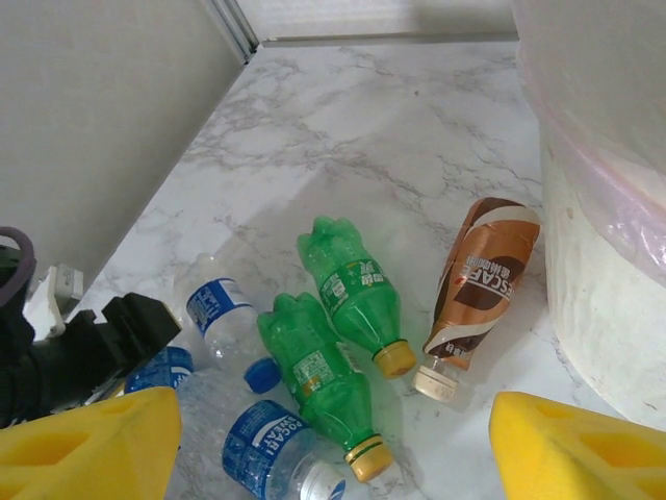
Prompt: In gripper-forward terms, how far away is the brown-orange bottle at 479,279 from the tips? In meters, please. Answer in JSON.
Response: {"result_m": 0.202}

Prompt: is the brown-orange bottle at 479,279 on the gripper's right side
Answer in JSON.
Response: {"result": true}

